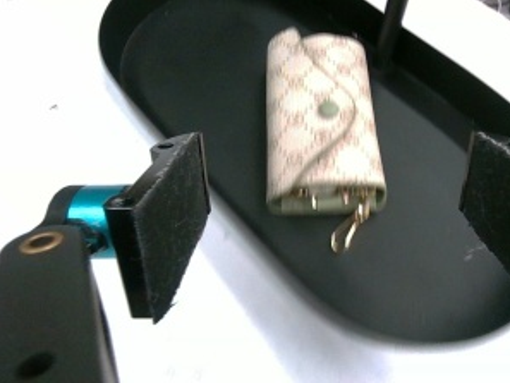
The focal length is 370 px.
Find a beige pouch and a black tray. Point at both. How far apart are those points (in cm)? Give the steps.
Beige pouch: pixel (325, 158), depth: about 18.3 cm
Black tray: pixel (419, 287), depth: about 18.2 cm
Gap in the image plane: about 7.8 cm
Depth gap = 18.3 - 18.2 = 0.1 cm
Total distance = sqrt(gap in the image plane^2 + depth gap^2) = sqrt(7.8^2 + 0.1^2) = 7.8 cm
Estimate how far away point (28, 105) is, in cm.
22.6
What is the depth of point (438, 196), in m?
0.206
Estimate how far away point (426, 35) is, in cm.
28.6
